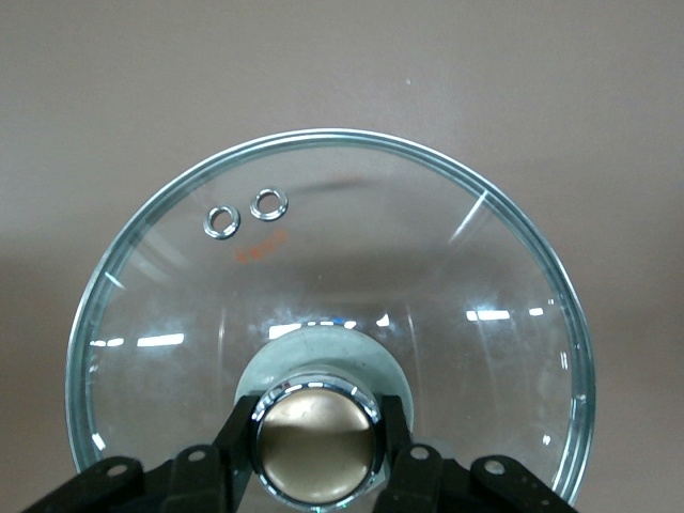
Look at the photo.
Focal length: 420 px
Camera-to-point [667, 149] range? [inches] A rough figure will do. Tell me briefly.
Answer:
Depth: 11 inches.
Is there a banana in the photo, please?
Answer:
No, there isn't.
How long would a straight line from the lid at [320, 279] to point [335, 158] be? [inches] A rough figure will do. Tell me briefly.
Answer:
Estimated: 3 inches.
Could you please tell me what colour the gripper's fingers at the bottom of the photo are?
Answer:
They are black.
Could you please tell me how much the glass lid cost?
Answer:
Sorry, I can't tell its price from the photo.
